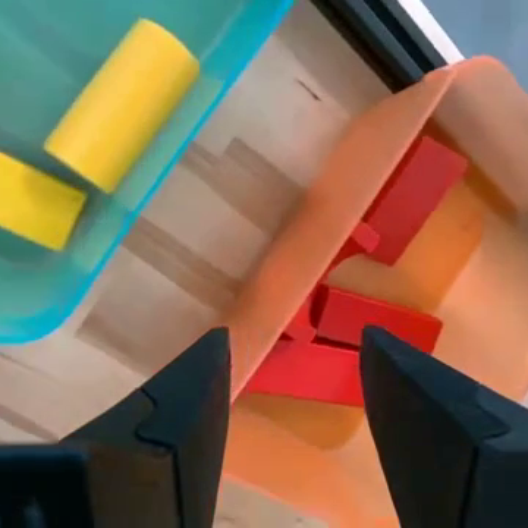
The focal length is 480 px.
Q: Determine whether the red bar located at 352,310 is positioned to the right of the gripper in the frame.
A: Yes
Q: Determine whether the orange bin located at 499,269 is positioned to the right of the gripper in the frame.
A: Yes
Q: What is the forward (approach-axis) distance from the jaw tips to the orange bin located at 499,269? Measure in centimetres.
A: 15.2cm forward.
Q: Can you tell how far the red bar located at 352,310 is from the camera? Measure in centimetres.
A: Approximately 23.3cm.
